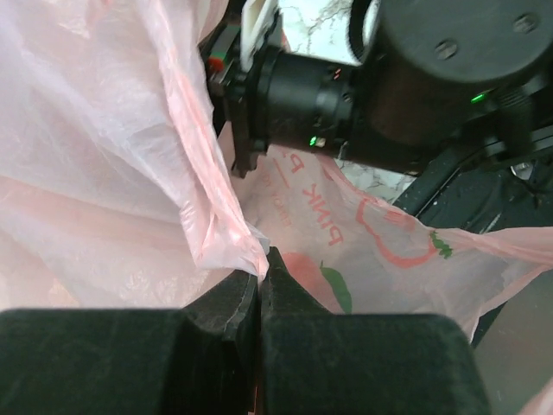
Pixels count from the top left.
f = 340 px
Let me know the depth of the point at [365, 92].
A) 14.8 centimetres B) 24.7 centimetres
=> A
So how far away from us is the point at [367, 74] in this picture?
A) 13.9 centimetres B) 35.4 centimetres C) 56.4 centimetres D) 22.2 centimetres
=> A
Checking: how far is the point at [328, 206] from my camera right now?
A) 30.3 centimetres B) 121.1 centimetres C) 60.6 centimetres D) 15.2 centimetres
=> A
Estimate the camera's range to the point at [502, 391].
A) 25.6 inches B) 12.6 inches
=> B
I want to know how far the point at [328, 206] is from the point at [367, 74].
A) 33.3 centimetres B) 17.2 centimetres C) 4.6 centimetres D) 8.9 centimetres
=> B
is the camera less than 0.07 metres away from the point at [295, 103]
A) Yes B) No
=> B
